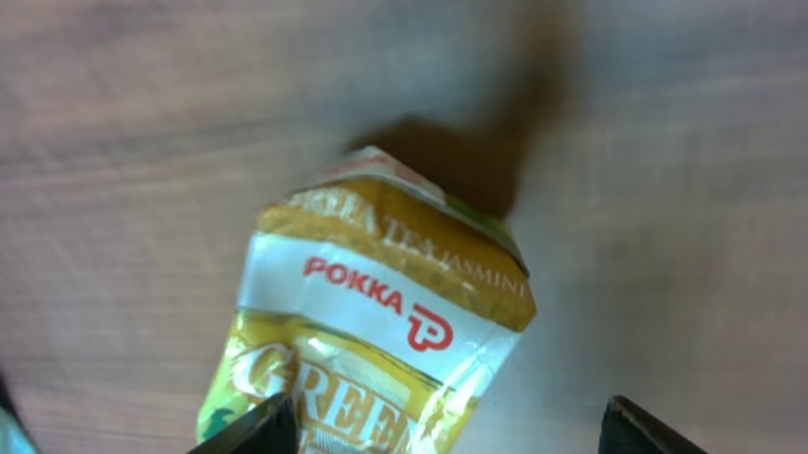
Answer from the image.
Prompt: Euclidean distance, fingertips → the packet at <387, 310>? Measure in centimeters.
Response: 2.7 centimeters

